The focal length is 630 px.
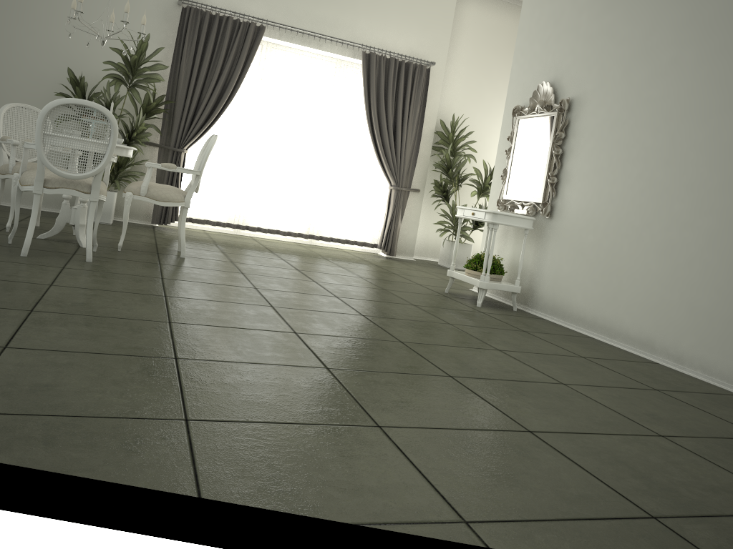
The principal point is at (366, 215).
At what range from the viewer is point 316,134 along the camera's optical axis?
8090 mm

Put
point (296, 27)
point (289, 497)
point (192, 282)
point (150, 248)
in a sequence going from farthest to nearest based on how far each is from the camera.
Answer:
point (296, 27)
point (150, 248)
point (192, 282)
point (289, 497)

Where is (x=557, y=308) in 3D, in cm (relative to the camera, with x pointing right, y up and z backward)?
(153, -75, -507)

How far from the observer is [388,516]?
4.86ft

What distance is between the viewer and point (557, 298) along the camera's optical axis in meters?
5.09

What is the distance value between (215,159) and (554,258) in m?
4.31

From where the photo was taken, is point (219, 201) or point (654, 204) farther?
point (219, 201)

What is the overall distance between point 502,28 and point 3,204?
6.91 meters

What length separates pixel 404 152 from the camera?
8281mm

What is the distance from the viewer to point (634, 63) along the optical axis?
4656mm

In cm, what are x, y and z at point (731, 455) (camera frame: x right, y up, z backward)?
(137, -90, -237)

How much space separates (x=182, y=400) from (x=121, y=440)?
36 cm

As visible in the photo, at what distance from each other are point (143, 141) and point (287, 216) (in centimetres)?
196

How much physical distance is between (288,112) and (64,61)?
8.47ft

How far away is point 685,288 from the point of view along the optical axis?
3944mm

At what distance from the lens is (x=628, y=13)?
4.79 m

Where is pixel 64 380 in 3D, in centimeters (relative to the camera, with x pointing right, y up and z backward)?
(-96, -53, -201)

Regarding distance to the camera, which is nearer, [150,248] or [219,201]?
[150,248]

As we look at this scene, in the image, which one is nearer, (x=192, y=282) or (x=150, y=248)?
(x=192, y=282)

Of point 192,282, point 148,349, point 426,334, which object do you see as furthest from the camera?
point 192,282

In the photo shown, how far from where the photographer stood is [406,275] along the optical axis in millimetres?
6659

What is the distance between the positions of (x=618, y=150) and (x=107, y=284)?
362 centimetres

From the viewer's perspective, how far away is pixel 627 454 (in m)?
2.19
